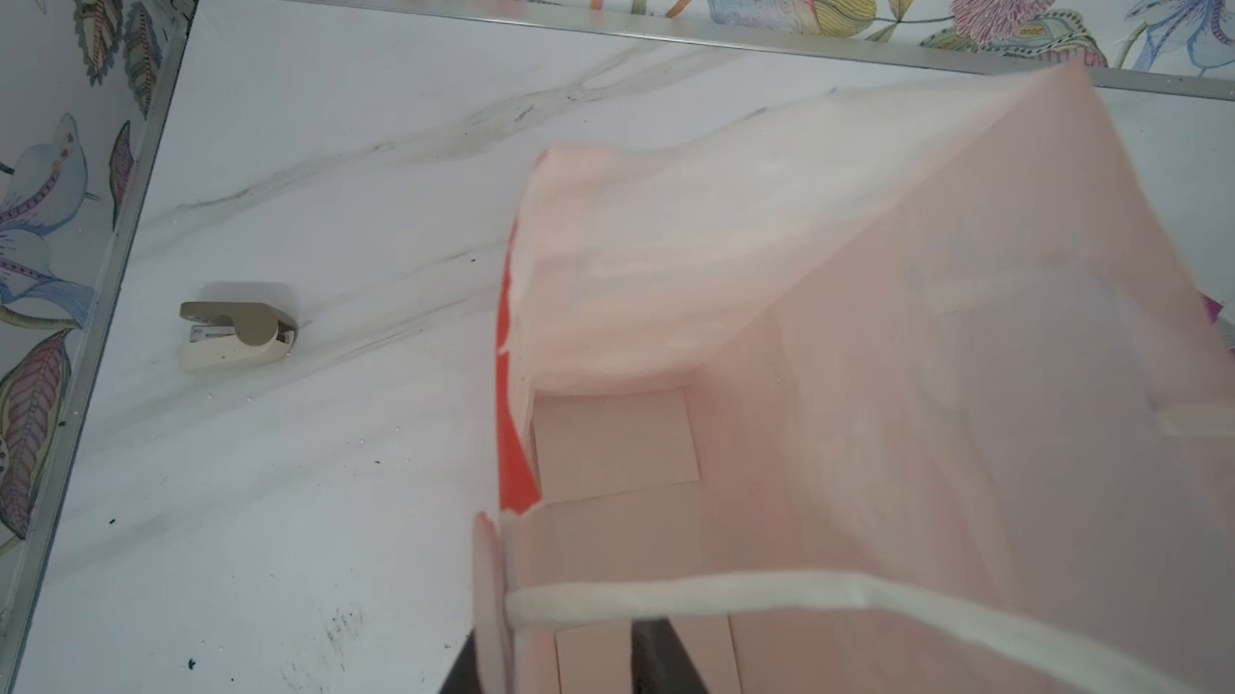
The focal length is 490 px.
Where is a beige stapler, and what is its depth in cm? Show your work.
Pixel: (241, 335)
Opposite edges: (237, 302), (237, 366)
Size in the image = 366 − 302 = 64 px
Actual size ≈ 3.8 cm
Distance = focal length × actual size / size in the image = 490 × 3.8 / 64 = 29.1 cm
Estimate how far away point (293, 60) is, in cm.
38.8
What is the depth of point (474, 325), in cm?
34.7
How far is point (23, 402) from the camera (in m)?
0.332
